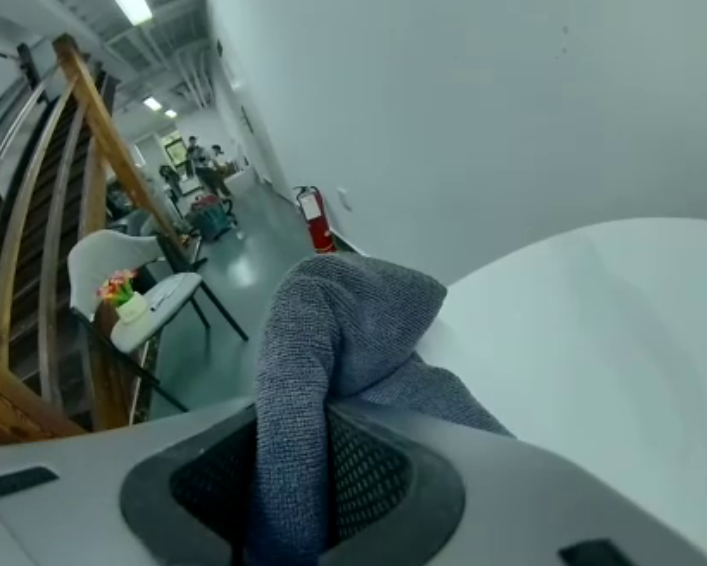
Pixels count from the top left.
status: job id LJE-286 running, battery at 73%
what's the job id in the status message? the job id is LJE-286.
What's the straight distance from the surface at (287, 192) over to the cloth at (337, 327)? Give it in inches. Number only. 103.8
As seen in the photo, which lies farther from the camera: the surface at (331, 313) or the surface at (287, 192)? surface at (287, 192)
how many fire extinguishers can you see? just one
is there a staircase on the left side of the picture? yes, there is
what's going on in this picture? a gripper is holding a grey-blue cloth by a round white table, with a chair, wooden stairs and a few people further back in the room.
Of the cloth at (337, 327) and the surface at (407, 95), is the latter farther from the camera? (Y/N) Y
